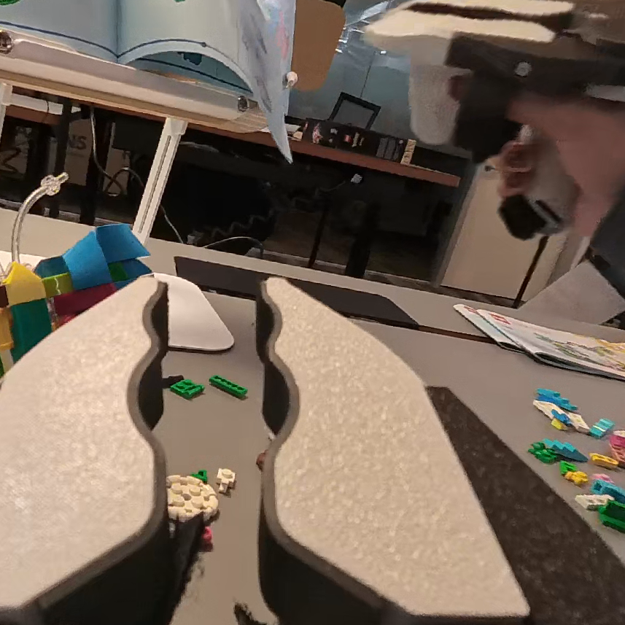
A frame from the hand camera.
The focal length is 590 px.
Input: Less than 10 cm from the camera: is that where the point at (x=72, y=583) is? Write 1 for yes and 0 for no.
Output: 1
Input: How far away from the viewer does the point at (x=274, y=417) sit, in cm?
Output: That's 10.9 cm.
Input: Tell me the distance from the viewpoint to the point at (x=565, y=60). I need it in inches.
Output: I'd estimate 10.7 in.
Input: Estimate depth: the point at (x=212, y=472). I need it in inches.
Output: Roughly 10.8 in.
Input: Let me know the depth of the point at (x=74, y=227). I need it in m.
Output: Its depth is about 0.631 m.
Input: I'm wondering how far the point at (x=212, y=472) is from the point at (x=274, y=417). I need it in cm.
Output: Roughly 18.0 cm.
